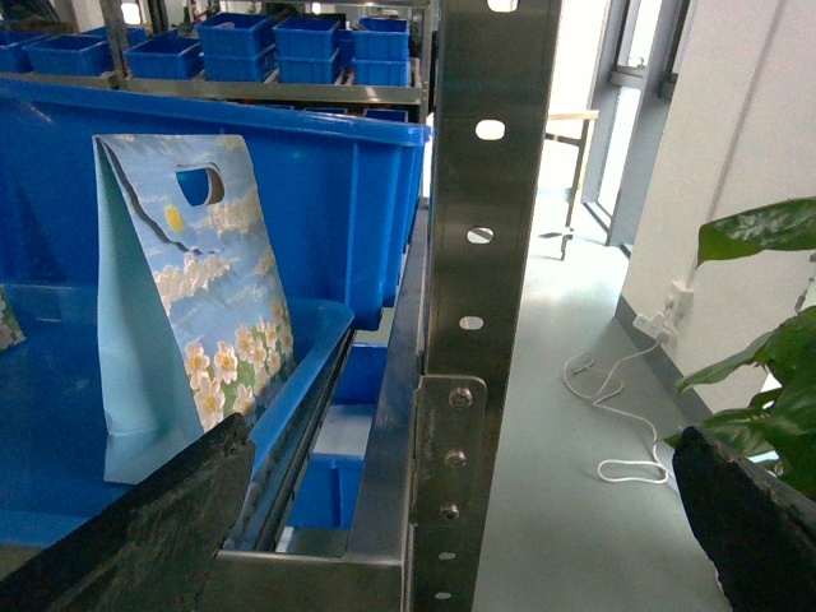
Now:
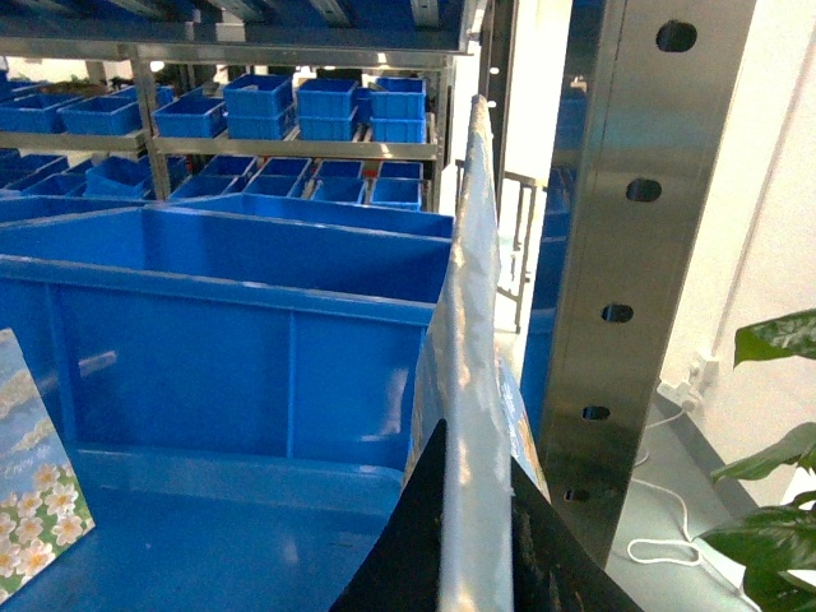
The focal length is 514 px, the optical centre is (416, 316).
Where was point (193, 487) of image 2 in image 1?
hidden
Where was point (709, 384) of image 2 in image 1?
[684, 315]
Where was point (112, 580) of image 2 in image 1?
[38, 373]
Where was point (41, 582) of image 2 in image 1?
out of view
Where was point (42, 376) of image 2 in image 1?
out of view
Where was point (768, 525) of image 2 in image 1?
[724, 424]
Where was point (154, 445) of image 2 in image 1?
[92, 281]
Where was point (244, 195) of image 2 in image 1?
hidden
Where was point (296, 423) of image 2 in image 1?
hidden
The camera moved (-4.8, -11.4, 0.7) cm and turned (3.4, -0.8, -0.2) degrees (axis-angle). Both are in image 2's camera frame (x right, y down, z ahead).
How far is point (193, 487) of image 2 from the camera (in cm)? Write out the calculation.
Same point in image 1: hidden, so can't triangulate
Depth ≈ 41.5 cm
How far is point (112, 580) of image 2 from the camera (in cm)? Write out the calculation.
Same point in image 1: (38, 373)
Lens distortion: small
With the camera's turn undone = (38, 373) rotated by (-3.4, 0.8, 0.2) degrees = (46, 402)
Shift in y = 402 - 580 = -178 px
Pixels from centre = 402 - 316 = 86 px
Depth = (focal length * move down - pixels from centre * move ahead) / shift = (514 * (-11.4) - 86 * 0.7) / (-178) = (-5859.6 - 60.2) / (-178) = -5919.8 / (-178) = 33.3 cm
